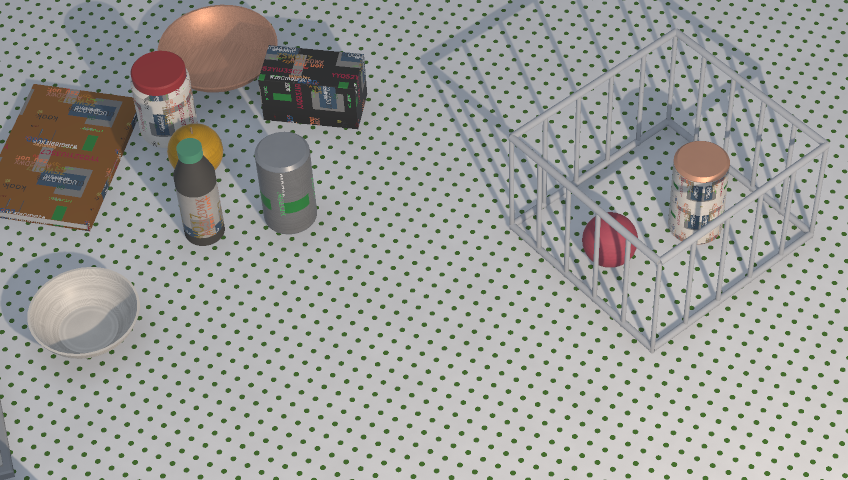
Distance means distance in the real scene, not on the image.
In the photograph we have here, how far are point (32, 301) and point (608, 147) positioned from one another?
0.727 m

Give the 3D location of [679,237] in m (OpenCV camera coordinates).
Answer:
(0.310, -0.003, 2.416)

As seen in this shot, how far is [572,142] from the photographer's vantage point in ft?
8.313

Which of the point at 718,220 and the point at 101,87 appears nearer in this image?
the point at 718,220

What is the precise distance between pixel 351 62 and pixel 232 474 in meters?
0.587

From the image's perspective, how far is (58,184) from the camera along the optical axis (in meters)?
2.503

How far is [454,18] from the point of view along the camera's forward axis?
2687 millimetres

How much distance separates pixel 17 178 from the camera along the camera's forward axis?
2.512 m

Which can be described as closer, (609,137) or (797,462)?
(797,462)

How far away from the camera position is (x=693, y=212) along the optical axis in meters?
2.369

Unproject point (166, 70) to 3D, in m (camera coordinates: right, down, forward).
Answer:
(-0.321, -0.211, 2.486)

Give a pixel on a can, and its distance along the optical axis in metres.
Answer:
(286, 182), 2.375 metres

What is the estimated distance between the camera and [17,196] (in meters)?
2.493

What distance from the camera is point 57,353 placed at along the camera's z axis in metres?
2.300

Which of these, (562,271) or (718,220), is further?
(562,271)

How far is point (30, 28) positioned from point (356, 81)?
0.496 metres

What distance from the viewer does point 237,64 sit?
2.640 m

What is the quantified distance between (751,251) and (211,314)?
0.643 m
